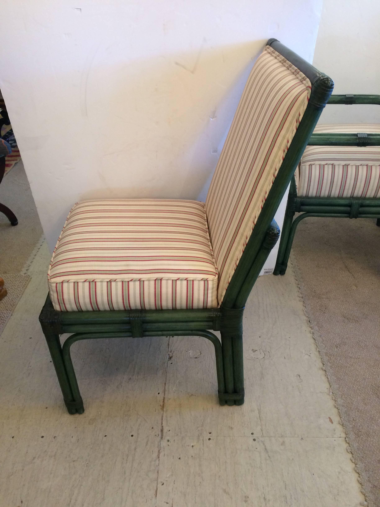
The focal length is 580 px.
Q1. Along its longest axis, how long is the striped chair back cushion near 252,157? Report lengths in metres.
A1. 0.55

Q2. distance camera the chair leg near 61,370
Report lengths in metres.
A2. 1.36

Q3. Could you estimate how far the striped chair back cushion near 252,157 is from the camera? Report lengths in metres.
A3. 1.24

